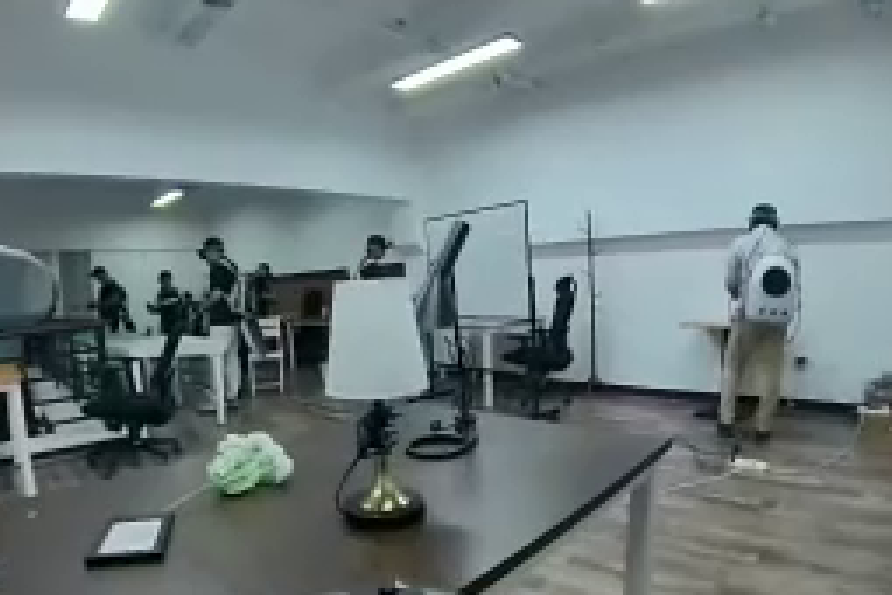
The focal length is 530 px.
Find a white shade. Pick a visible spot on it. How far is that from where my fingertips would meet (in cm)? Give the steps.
Where the fingertips would meet: at (367, 584), depth ≈ 10.7 cm
White shade: at (372, 327), depth ≈ 73.2 cm
Forward = object depth − fingertip depth = 73.2 − 10.7 = 62.5 cm
Right of the fingertips ≈ -3.1 cm
Down from the fingertips ≈ -6.5 cm
Straight-line distance = √(forward² + right² + down²) = √(62.5² + (-3.1)² + (-6.5)²) = 62.9 cm
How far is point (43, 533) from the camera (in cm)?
72.8
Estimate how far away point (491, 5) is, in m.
3.49
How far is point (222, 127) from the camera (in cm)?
420.1
